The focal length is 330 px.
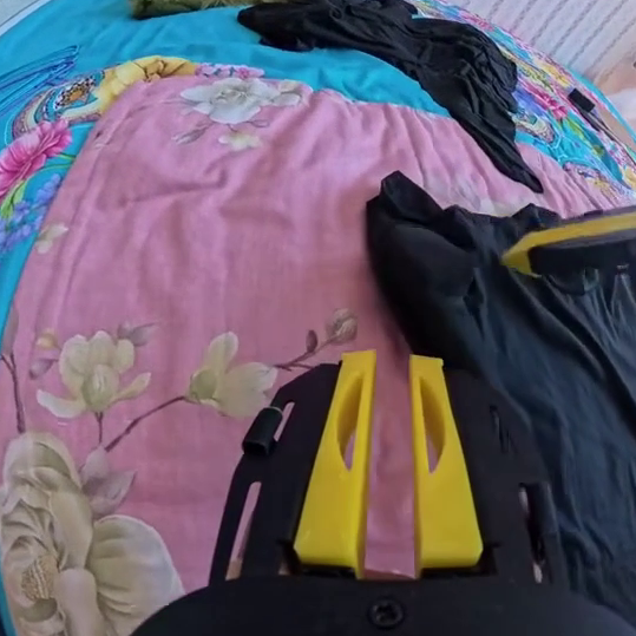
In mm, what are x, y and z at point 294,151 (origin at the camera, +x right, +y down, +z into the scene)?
(-32, -181, 345)

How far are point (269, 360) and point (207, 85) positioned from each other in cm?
39.2

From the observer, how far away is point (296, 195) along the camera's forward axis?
31.6cm

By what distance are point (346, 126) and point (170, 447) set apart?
0.402 meters

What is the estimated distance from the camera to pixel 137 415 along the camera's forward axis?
0.218 metres

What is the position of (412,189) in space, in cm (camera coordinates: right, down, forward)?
(9.4, -13.7, 32.6)

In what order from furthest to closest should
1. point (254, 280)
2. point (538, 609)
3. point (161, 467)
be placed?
point (254, 280)
point (161, 467)
point (538, 609)

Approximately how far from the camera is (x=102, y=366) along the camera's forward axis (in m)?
0.228

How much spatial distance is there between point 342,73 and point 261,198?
347mm

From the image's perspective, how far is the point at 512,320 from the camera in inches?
12.02

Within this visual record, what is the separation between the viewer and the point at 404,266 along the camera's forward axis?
0.878 feet

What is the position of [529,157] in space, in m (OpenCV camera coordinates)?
(0.365, -0.308, 0.486)

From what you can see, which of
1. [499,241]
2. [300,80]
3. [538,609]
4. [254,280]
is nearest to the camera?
[538,609]

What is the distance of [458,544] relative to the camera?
0.053 meters

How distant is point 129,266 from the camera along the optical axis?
0.265 m

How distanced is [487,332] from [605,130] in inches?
50.60

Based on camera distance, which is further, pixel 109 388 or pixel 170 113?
pixel 170 113

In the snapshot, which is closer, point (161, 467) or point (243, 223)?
point (161, 467)

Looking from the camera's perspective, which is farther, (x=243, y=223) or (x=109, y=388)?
(x=243, y=223)

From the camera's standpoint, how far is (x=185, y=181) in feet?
1.011

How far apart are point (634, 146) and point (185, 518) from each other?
189.1cm

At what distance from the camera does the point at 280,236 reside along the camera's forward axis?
0.292 metres

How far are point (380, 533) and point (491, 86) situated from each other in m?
0.880
